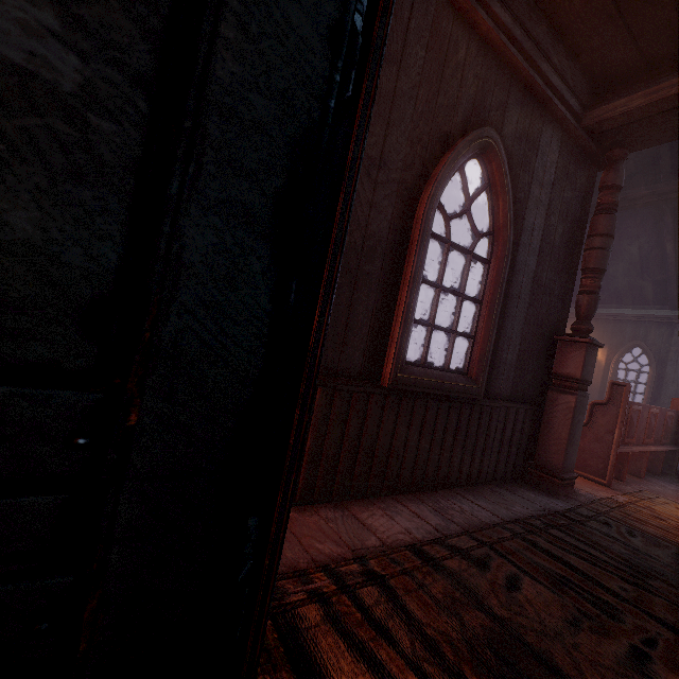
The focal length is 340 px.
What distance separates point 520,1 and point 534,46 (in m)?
0.35

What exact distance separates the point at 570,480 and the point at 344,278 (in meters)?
3.36

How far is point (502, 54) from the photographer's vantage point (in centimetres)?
285

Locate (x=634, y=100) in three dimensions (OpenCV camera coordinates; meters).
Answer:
(2.78, -2.25, 3.19)

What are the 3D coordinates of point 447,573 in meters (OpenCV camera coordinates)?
(0.57, 1.23, 1.79)

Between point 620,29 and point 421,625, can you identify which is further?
point 620,29

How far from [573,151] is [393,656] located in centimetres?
467

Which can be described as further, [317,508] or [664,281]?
[664,281]

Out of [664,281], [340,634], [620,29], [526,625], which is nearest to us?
[340,634]

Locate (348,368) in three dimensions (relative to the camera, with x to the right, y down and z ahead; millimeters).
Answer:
(63, 205, 2385)

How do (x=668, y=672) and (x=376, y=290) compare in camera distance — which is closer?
(x=668, y=672)

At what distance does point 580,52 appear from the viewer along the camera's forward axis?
3301 millimetres

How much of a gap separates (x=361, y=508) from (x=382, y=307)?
1.44 m

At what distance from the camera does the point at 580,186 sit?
386cm

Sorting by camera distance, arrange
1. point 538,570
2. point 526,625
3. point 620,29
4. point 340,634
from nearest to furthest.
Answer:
point 340,634 → point 526,625 → point 538,570 → point 620,29

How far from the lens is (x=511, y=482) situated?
3.67 meters

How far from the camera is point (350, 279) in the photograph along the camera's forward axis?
231 cm

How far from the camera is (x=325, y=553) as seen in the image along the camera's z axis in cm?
181

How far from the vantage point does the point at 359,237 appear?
91.0 inches

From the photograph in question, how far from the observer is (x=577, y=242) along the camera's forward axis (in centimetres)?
397

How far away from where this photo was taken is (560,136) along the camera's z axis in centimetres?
353

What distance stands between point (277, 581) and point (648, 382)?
44.9 ft

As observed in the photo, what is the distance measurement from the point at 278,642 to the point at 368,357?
164 cm
